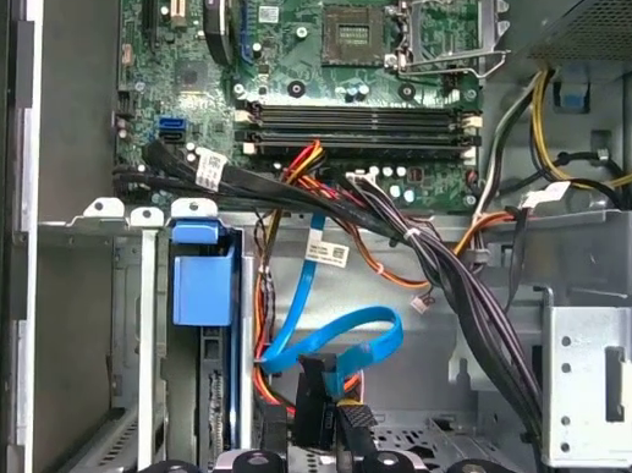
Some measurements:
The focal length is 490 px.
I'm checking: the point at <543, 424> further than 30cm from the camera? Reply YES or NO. NO
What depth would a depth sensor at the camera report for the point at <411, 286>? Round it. approximately 32cm
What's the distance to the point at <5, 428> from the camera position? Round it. approximately 16cm
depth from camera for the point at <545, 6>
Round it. approximately 27cm
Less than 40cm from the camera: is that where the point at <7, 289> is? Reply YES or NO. YES
